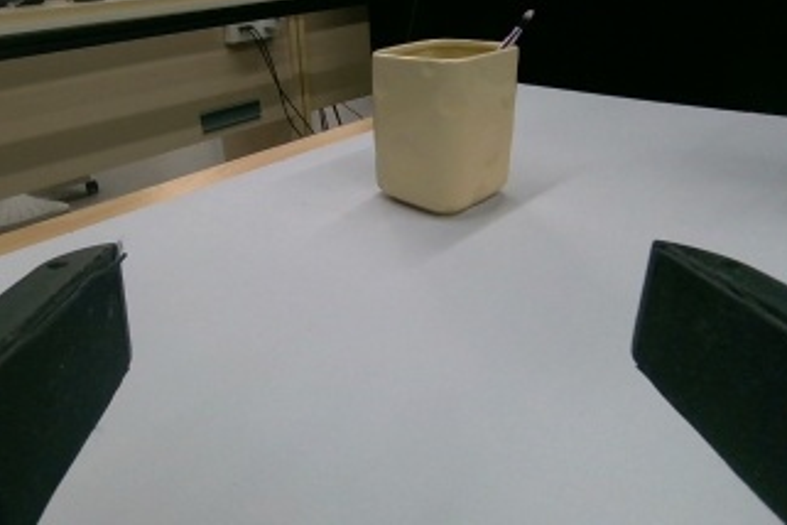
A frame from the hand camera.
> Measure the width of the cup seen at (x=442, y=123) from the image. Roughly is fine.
Roughly 10 cm.
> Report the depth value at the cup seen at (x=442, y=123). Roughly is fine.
That's 34 cm.
